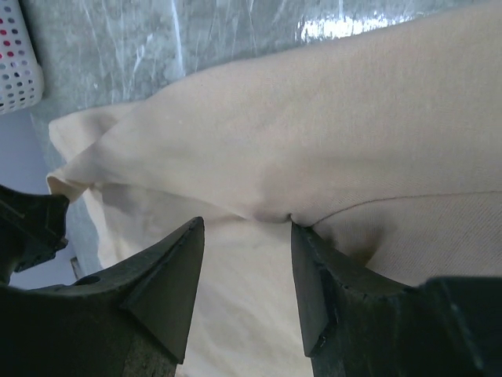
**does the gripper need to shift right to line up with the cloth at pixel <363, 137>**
Yes

